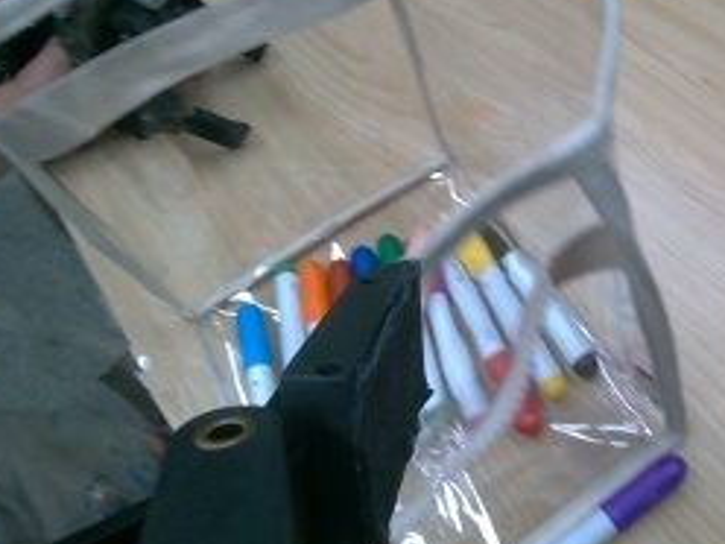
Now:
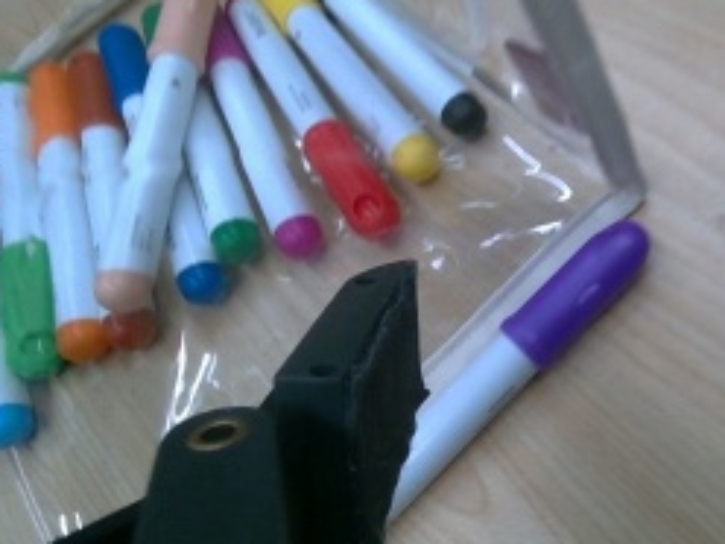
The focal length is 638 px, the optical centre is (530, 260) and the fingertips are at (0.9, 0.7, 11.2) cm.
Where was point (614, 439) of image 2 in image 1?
out of view
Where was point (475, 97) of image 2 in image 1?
[595, 356]
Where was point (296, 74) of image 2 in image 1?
[483, 314]
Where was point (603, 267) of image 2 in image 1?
[661, 482]
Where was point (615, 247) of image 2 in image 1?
[668, 468]
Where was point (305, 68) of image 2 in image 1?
[488, 311]
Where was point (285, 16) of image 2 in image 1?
[477, 271]
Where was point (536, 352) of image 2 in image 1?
[618, 523]
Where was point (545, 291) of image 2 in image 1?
[625, 487]
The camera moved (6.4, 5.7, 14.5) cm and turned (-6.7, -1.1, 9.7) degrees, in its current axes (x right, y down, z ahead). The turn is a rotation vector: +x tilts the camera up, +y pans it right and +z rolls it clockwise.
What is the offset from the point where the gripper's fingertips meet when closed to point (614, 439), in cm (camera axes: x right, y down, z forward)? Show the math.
Match in image 1: out of view, so can't triangulate
Depth: about 16.6 cm
Right of the camera = (x - centre x) * depth / focal length = (614 - 530) * 16.6 / 638 = 2.2 cm
Down from the camera = (y - centre y) * depth / focal length = (439 - 260) * 16.6 / 638 = 4.7 cm
From the fingertips = (right, down, depth) - fingertips = (2.2, 4.7, 16.6) - (0.9, 0.7, 11.2) = (1.3, 4.0, 5.4) cm
Would the fingertips close on that exact spot? no
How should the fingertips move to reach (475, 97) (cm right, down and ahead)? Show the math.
Match in image 1: (595, 356)
Lens distortion: small
Corrected for the turn = (595, 356) rotated by (6.7, 1.1, -9.7) degrees = (616, 268)
Parallax in y = 268 - 97 = 171 px
Pixels from centre = 268 - 260 = 8 px
Depth = (focal length * move down - pixels from centre * move ahead) / parallax = (638 * 5.7 - 8 * 14.5) / 171 = (3636.6 - 116) / 171 = 3520.6 / 171 = 20.6 cm
Right of the camera = (x - centre x) * depth / focal length = (475 - 530) * 20.6 / 638 = -1.8 cm
Down from the camera = (y - centre y) * depth / focal length = (97 - 260) * 20.6 / 638 = -5.3 cm
From the fingertips = (right, down, depth) - fingertips = (-1.8, -5.3, 20.6) - (0.9, 0.7, 11.2) = (-2.7, -6.0, 9.4) cm
Would the fingertips close on that exact spot? no
